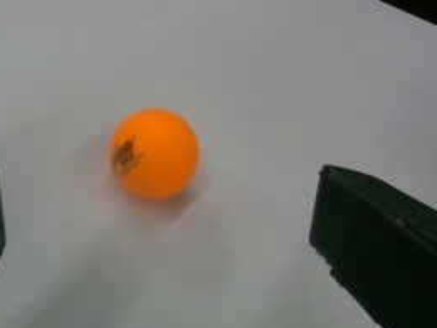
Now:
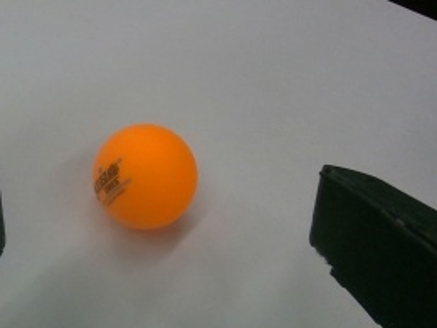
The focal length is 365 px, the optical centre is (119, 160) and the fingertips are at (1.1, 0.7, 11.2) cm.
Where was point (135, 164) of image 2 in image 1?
[147, 141]
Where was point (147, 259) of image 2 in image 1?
[155, 226]
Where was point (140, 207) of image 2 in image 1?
[150, 178]
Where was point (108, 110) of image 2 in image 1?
[120, 98]
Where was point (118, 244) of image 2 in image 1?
[130, 212]
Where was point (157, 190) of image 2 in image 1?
[165, 163]
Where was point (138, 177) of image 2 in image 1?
[149, 152]
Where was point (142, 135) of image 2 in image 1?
[152, 117]
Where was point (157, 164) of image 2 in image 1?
[165, 141]
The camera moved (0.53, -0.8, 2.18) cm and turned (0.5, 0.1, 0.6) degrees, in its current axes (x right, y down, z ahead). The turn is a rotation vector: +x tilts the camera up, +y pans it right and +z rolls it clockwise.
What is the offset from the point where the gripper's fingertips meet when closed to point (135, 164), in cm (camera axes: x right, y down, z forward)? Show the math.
Match in image 1: (147, 141)
Lens distortion: small
With the camera's turn undone = (147, 141) rotated by (-0.5, -0.1, -0.6) degrees = (146, 144)
Parallax in y = 144 - 164 = -20 px
Pixels from centre = 144 - 160 = -16 px
Depth = (focal length * move down - pixels from centre * move ahead) / parallax = (365 * (-0.8) - (-16) * 2.18) / (-20) = (-292 - (-34.88)) / (-20) = -257.12 / (-20) = 12.9 cm
Right of the camera = (x - centre x) * depth / focal length = (135 - 119) * 12.9 / 365 = 0.6 cm
Down from the camera = (y - centre y) * depth / focal length = (164 - 160) * 12.9 / 365 = 0.1 cm
From the fingertips = (right, down, depth) - fingertips = (0.6, 0.1, 12.9) - (1.1, 0.7, 11.2) = (-0.5, -0.6, 1.7) cm
Would the fingertips close on that exact spot? no
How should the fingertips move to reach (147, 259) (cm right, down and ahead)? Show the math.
Match in image 1: (155, 226)
Lens distortion: small
With the camera's turn undone = (155, 226) rotated by (-0.5, -0.1, -0.6) degrees = (155, 229)
Parallax in y = 229 - 259 = -30 px
Pixels from centre = 229 - 160 = 69 px
Depth = (focal length * move down - pixels from centre * move ahead) / parallax = (365 * (-0.8) - 69 * 2.18) / (-30) = (-292 - 150.42) / (-30) = -442.42 / (-30) = 14.7 cm
Right of the camera = (x - centre x) * depth / focal length = (147 - 119) * 14.7 / 365 = 1.1 cm
Down from the camera = (y - centre y) * depth / focal length = (259 - 160) * 14.7 / 365 = 4.0 cm
From the fingertips = (right, down, depth) - fingertips = (1.1, 4.0, 14.7) - (1.1, 0.7, 11.2) = (0.0, 3.3, 3.5) cm
Would the fingertips close on that exact spot? no
